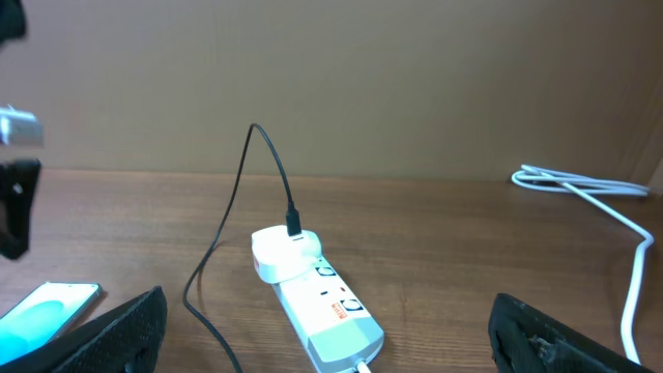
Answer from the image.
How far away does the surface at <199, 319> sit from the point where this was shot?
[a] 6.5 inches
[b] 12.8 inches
b
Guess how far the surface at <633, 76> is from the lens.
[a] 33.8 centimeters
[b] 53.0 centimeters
b
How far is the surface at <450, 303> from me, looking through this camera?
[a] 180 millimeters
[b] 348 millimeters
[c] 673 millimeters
b
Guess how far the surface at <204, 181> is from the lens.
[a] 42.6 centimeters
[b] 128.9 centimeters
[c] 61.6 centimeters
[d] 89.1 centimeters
c
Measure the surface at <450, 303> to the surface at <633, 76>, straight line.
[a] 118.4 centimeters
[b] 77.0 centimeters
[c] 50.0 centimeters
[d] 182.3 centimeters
c
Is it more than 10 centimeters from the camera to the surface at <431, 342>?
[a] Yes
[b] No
a
